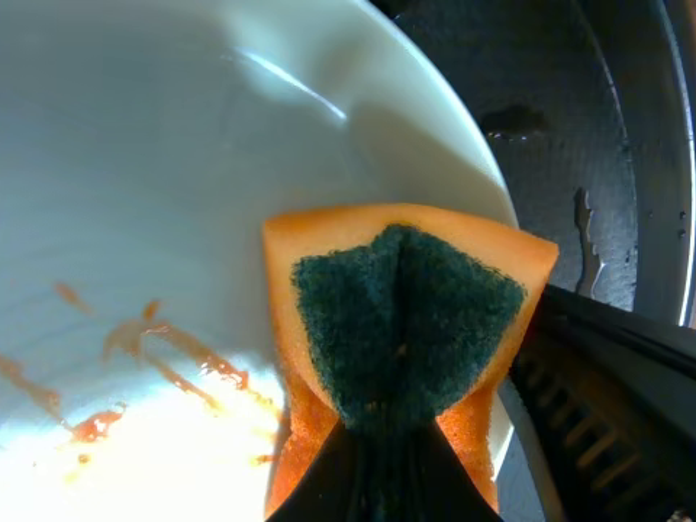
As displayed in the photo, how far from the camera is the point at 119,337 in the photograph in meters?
0.092

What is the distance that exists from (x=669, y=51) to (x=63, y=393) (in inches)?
7.11

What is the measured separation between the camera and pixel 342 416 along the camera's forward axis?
7.8 cm

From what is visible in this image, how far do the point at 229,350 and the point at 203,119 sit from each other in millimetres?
46

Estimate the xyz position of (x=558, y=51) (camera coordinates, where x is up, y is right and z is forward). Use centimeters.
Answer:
(5.9, 5.9, 12.8)

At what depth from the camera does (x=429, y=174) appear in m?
0.100

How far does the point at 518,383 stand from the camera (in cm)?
11.0

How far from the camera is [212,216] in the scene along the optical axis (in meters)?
0.090

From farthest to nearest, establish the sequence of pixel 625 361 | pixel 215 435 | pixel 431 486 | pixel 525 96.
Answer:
pixel 525 96
pixel 215 435
pixel 625 361
pixel 431 486

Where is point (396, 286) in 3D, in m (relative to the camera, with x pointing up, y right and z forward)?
(-0.004, 0.009, 0.083)

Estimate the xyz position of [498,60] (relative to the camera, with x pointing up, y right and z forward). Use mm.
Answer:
(52, 39, 118)

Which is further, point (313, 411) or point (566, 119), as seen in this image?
point (566, 119)

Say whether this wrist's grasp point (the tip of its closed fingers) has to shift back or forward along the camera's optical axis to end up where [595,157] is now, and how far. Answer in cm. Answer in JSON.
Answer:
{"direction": "forward", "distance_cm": 5.6}

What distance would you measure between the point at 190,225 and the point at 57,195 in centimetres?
2.1

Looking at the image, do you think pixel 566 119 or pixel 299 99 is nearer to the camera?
pixel 299 99

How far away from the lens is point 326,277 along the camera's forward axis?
8.4cm

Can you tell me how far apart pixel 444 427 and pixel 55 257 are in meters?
0.075

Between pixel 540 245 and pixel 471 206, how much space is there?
2.0cm

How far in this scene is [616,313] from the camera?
0.096 meters

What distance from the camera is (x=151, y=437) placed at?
0.100 m

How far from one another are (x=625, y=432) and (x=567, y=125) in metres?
0.096

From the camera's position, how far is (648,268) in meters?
0.184

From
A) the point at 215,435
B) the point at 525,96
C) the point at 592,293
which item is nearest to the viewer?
the point at 215,435

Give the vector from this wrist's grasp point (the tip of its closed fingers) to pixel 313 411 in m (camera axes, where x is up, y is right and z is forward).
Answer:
(0.004, -0.013, 0.001)

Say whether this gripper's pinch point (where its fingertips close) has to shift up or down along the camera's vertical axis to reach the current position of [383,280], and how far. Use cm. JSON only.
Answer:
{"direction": "up", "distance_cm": 3.0}

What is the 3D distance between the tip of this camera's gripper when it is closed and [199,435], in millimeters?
41

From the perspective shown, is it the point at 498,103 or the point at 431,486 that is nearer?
the point at 431,486
